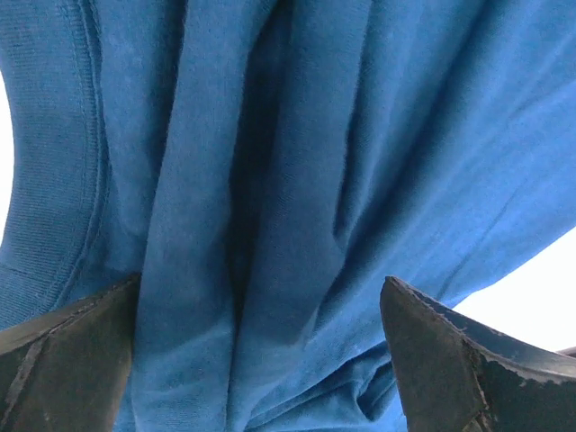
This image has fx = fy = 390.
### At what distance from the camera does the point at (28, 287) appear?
Approximately 123 millimetres.

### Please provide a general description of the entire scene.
A folded and wrinkled piece of blue fabric fills most of the view, with a stitched seam visible towards the left. Two dark gripper fingers extend into the picture from the lower left and lower right. Small areas of a pale background are visible at the edges.

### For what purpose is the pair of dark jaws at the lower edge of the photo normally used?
They are normally used for grasping and holding objects.

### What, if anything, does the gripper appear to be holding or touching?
The gripper's jaws appear to be touching blue fabric, although it is not clear whether they are gripping it firmly.

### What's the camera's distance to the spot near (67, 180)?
114 millimetres, roughly.

